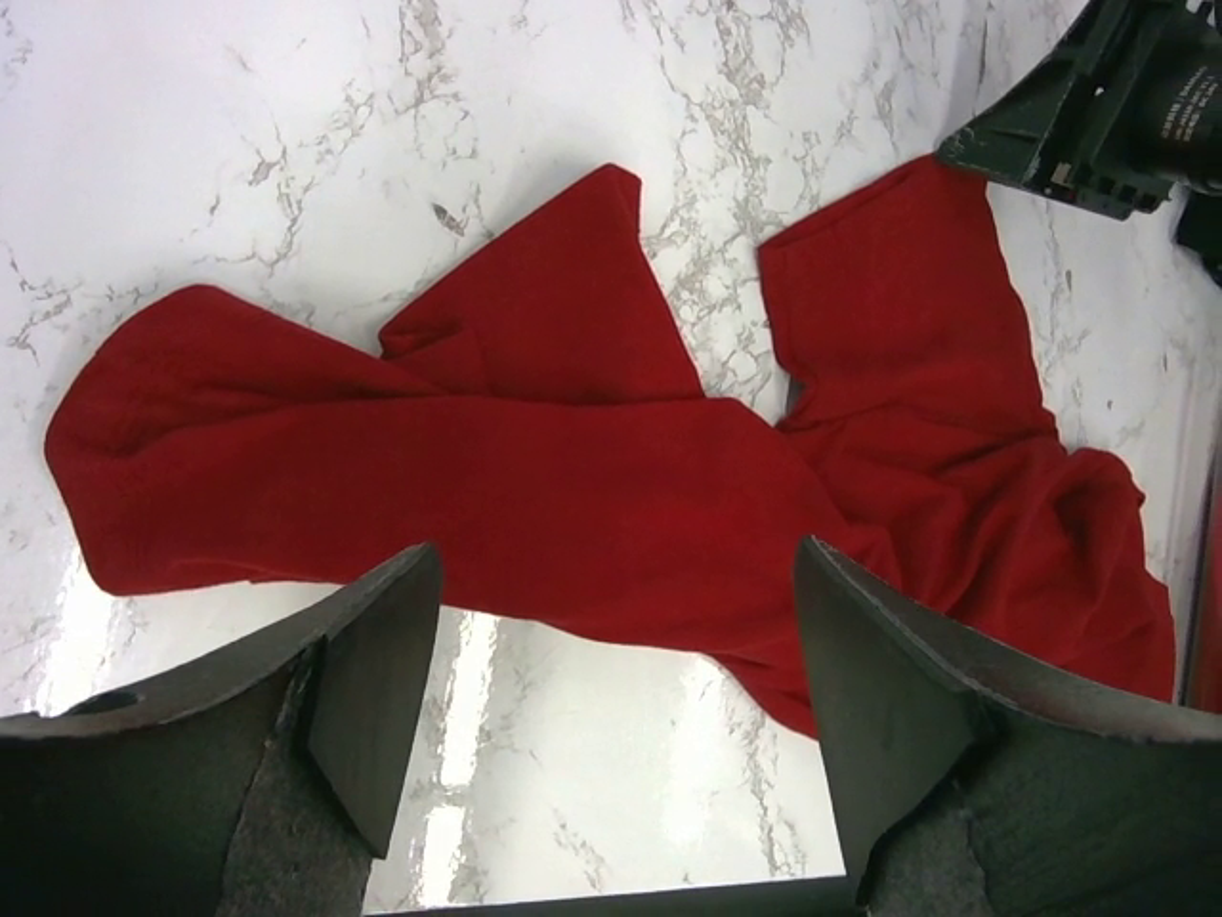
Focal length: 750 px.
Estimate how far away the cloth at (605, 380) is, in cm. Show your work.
Actual span ≈ 20.2 cm
Opposite edges: (600, 169), (612, 640)
Apparent span = √((612 − 600)² + (640 − 169)²) = 471 px
Depth = focal length × actual span ÷ apparent span = 750 × 20.2 ÷ 471 = 32.2 cm
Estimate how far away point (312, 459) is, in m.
0.266
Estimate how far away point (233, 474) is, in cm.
25.8
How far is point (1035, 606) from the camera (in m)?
0.429
